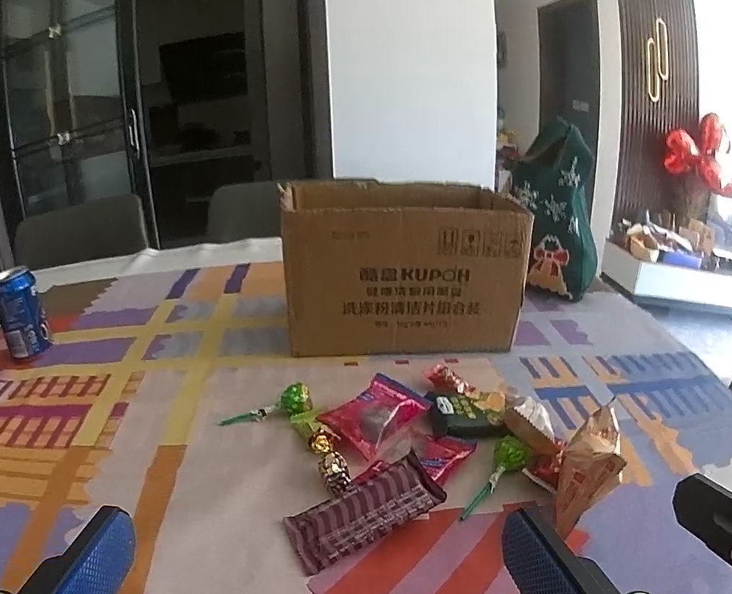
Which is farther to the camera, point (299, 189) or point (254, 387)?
point (299, 189)

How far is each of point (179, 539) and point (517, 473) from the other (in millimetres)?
237

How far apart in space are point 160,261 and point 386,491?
681 mm

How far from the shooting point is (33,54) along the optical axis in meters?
1.308

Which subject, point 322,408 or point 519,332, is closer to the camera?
point 322,408

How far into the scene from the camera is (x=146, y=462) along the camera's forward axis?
0.953 ft

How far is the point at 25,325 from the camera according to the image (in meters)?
0.419

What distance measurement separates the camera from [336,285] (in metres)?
0.407

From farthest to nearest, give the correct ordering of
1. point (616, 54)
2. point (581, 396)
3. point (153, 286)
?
point (616, 54) > point (153, 286) > point (581, 396)

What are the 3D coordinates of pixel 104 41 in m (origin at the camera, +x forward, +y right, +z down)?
(1.358, -0.979, -1.098)

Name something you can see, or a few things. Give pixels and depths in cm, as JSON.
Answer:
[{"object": "purple striped bar", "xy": [363, 520], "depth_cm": 23.7}, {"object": "open cardboard box", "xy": [403, 277], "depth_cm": 40.8}, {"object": "green gift bag", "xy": [560, 230], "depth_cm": 56.2}, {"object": "dark green packet", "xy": [461, 415], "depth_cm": 33.2}, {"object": "blue soda can", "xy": [21, 314], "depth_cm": 41.2}, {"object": "tan crinkled bag", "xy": [589, 470], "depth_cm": 23.4}]

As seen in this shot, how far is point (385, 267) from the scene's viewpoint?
403mm

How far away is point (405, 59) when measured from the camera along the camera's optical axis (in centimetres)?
142.3

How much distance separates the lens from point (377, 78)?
144.1 cm

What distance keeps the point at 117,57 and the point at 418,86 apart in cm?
114.4

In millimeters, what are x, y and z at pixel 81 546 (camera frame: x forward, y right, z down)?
(69, -60, 51)

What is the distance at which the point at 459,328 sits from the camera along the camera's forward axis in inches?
17.19

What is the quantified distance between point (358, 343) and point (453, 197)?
0.220m
